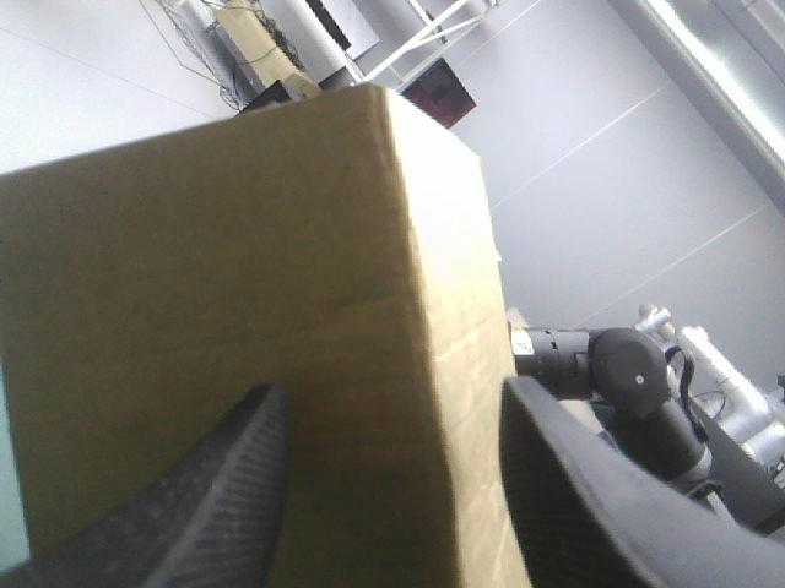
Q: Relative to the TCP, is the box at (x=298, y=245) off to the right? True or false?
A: false
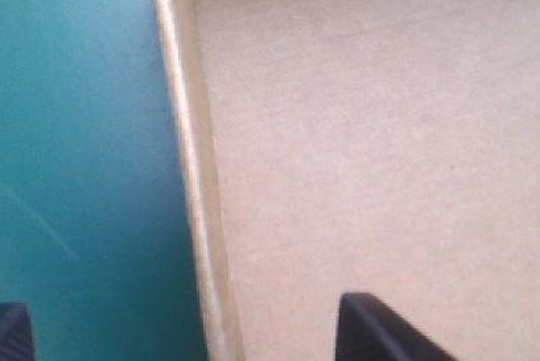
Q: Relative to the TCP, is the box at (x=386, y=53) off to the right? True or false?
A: true
